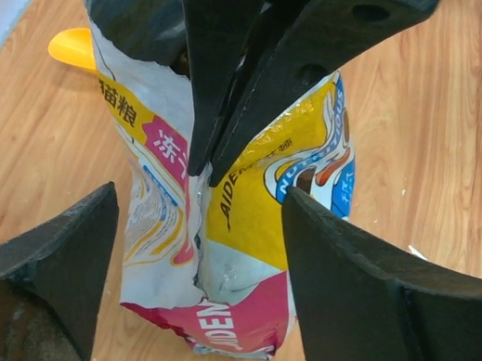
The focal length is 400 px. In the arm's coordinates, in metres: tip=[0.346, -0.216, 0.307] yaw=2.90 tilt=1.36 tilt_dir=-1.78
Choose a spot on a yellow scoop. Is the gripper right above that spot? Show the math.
Yellow scoop: at (69, 45)
Where the gripper would land: (209, 217)
Gap right in the image: about -0.200 m
Gap up in the image: about 0.285 m
Image right, in the arm's axes = (cos(yaw), sin(yaw)) = (cos(2.90), sin(2.90)) = (-0.971, 0.239)
Image up, in the arm's axes = (-sin(yaw), cos(yaw)) = (-0.239, -0.971)
Move = gap right * image right + gap up * image up = -0.200 * (-0.971, 0.239) + 0.285 * (-0.239, -0.971) = (0.126, -0.325) m
Target = tip + move = (0.346, -0.216) + (0.126, -0.325) = (0.472, -0.541) m
Distance to move = sqrt(0.126^2 + (-0.325)^2) = 0.349 m
Lined up (within 0.02 m)? 0.349 >= 0.02, so no
